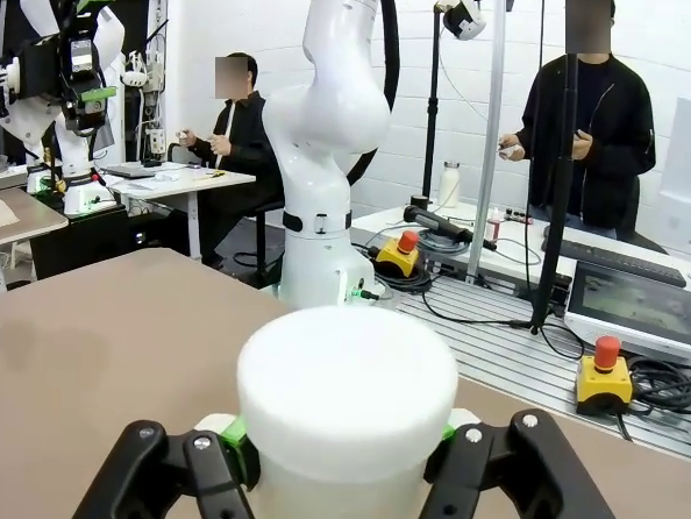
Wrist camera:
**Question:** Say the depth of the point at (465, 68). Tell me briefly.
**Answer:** The estimated depth of the point at (465, 68) from the camera is 2.367 meters.

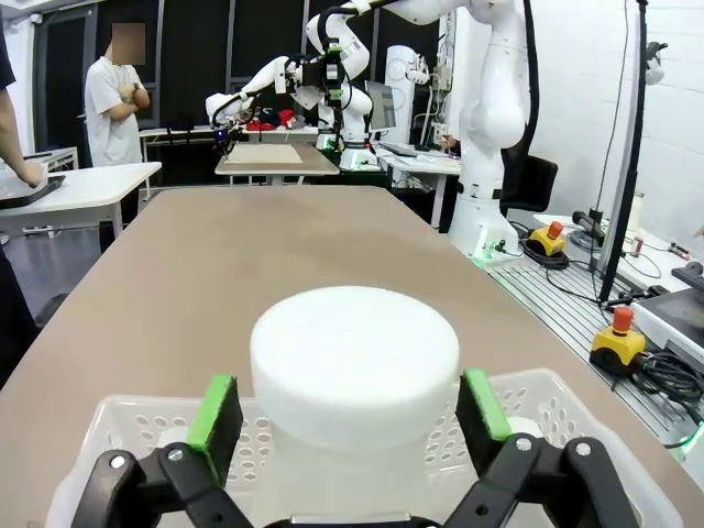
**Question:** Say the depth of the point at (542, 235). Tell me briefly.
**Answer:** The estimated depth of the point at (542, 235) from the camera is 1.013 meters.

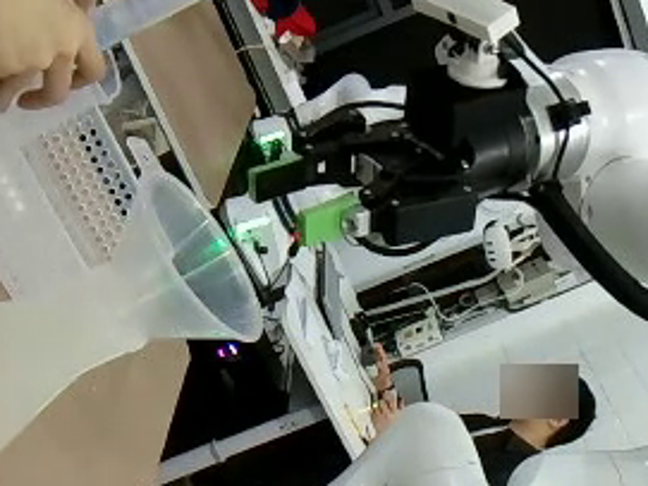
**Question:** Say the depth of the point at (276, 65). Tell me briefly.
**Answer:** The estimated depth of the point at (276, 65) from the camera is 3.986 meters.

